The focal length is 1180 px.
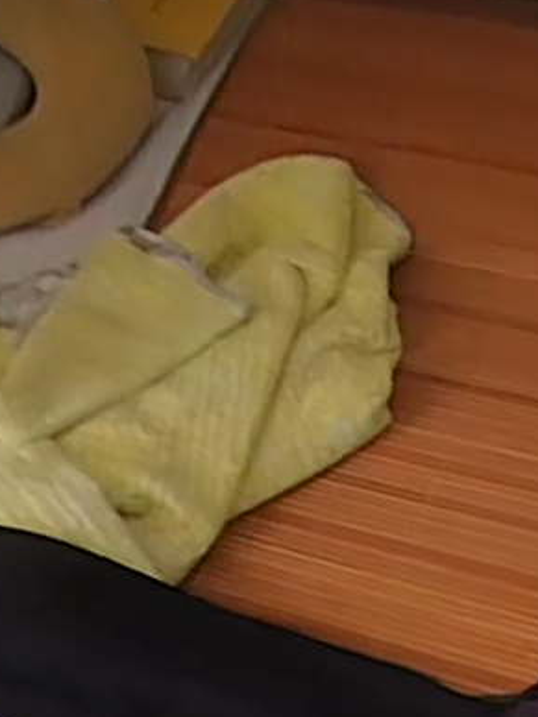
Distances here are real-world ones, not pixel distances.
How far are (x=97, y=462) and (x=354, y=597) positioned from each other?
218mm

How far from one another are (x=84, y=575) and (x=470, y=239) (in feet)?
1.66

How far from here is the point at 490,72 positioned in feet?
3.99

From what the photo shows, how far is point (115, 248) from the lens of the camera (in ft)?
3.56

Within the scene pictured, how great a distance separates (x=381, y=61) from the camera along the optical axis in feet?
4.07

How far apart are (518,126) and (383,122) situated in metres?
0.13

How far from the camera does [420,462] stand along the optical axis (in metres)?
0.95

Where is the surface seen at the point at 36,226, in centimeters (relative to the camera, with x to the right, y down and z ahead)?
(-22.6, -12.6, 119.2)

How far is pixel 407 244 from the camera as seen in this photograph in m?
1.11

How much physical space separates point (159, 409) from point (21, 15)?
544 millimetres

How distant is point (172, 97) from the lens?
4.256 feet

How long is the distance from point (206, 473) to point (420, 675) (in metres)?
0.23

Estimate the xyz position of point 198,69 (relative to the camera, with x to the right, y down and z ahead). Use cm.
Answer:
(-7.1, -29.8, 128.2)

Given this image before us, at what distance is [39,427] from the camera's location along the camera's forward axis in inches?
35.81

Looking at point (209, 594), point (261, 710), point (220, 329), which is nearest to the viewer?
point (261, 710)

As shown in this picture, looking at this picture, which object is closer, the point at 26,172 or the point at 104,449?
the point at 104,449

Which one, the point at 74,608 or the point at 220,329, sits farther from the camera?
the point at 220,329

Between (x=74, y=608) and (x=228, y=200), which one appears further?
(x=228, y=200)

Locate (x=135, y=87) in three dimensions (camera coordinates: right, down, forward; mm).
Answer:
(-136, -278, 1281)

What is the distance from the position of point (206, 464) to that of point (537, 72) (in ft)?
1.87

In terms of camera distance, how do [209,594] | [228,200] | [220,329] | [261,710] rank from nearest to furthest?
[261,710], [209,594], [220,329], [228,200]

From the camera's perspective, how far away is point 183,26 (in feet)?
4.36

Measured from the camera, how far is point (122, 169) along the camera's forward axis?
1272 mm
